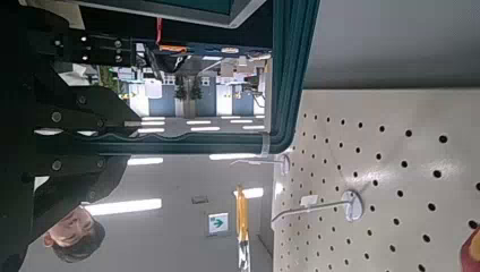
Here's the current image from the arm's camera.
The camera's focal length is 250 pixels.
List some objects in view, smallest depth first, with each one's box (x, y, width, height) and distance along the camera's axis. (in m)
ceiling light: [85, 198, 77, 18], 3.366 m
ceiling light: [233, 188, 31, 10], 4.008 m

